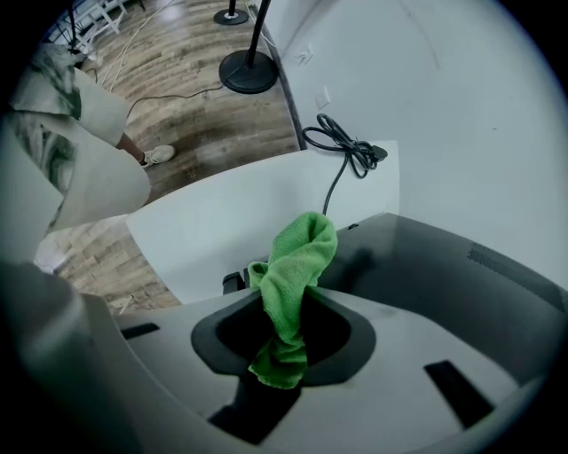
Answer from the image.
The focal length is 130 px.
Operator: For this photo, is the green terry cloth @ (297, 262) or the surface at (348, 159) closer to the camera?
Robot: the green terry cloth @ (297, 262)
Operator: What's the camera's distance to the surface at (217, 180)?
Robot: 17.3 cm
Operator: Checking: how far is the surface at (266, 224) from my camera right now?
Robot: 21.6 cm
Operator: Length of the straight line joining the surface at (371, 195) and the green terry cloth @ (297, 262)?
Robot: 28.9 cm
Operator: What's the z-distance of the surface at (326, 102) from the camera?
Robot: 53.2 cm
